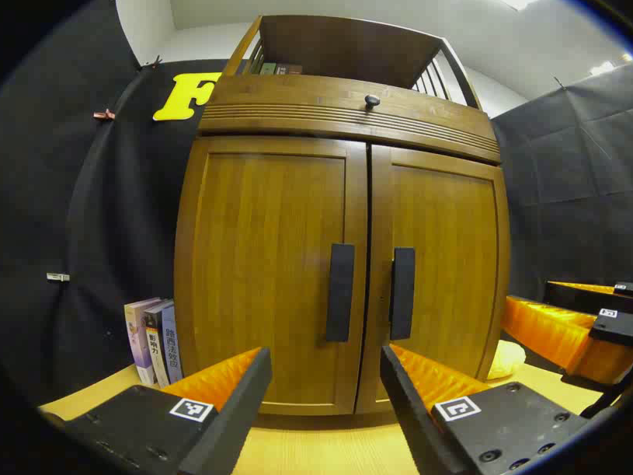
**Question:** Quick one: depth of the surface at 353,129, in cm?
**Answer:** Looks like 35.8 centimetres.

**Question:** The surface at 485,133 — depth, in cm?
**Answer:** Approximately 37.7 centimetres.

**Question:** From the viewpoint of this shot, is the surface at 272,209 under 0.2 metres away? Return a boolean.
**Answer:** false

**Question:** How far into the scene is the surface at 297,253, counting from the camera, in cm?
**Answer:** Roughly 34.4 centimetres from the viewpoint.

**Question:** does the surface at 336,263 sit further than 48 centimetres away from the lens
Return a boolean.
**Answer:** false

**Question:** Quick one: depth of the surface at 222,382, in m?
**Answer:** Maybe 0.100 metres.

